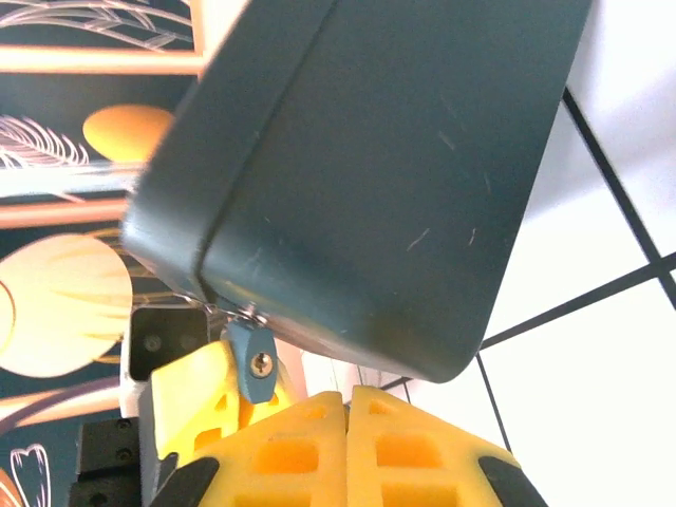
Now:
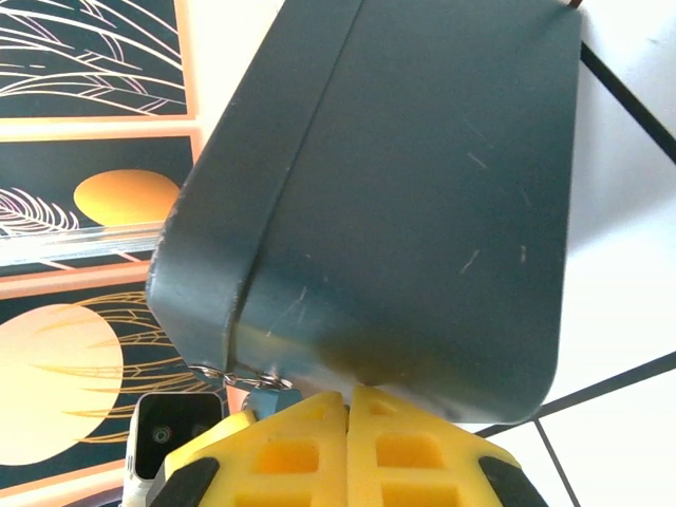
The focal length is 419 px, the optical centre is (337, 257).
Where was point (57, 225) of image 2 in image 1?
[68, 158]
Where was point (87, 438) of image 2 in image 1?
[101, 358]
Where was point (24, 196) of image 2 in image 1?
[35, 127]
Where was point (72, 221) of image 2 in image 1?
[82, 154]
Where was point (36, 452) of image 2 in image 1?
[57, 366]
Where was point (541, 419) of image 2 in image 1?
[481, 353]
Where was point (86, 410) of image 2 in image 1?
[99, 333]
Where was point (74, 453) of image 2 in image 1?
[90, 370]
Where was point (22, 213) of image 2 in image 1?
[34, 145]
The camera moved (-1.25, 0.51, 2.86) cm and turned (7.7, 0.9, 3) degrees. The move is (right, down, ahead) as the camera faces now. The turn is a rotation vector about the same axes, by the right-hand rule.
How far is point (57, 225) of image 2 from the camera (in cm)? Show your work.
In image 1: (68, 158)
Lens distortion: small
Without the rotation = (68, 158) rotated by (-7.7, -0.9, -3) degrees = (61, 229)
Shift in x = 61 - 57 = 4 px, too small to triangulate
Estimated depth ~ 75.7 cm
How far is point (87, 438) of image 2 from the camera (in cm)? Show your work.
In image 1: (101, 358)
Lens distortion: small
Without the rotation = (101, 358) rotated by (-7.7, -0.9, -3) degrees = (89, 435)
Shift in y = 435 - 438 = -3 px, too small to triangulate
Estimated depth ~ 63.6 cm
